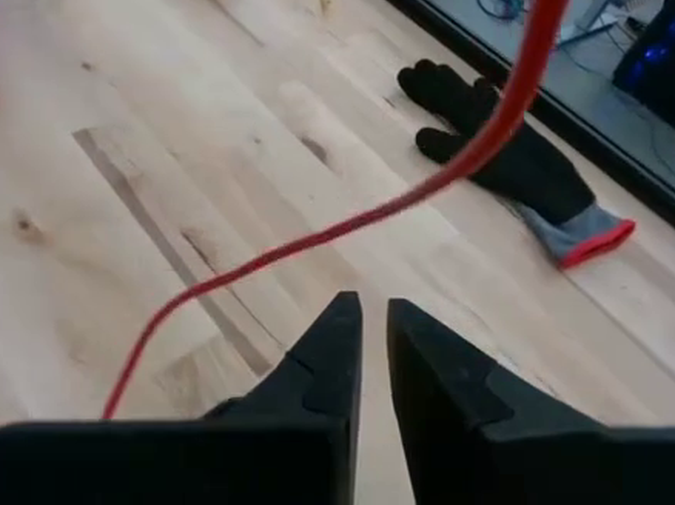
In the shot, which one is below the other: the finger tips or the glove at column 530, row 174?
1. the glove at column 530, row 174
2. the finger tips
2. the finger tips
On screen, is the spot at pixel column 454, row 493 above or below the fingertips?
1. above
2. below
2. below
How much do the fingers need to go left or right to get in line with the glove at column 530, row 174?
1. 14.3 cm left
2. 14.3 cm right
2. 14.3 cm right
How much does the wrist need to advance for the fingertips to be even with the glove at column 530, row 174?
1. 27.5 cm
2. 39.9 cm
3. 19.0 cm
1. 27.5 cm
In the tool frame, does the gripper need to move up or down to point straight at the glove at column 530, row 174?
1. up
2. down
2. down
